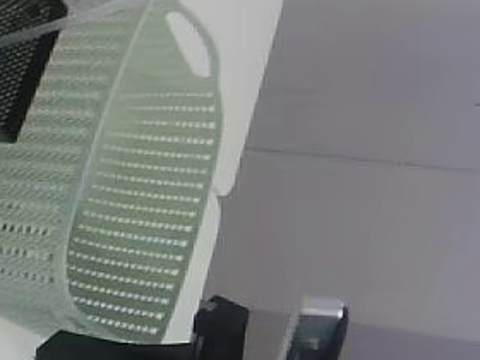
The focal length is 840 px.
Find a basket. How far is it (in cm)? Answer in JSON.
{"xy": [67, 225], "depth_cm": 43.0}
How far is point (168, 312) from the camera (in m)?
0.57
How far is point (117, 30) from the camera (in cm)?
48.0
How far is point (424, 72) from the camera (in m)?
1.66
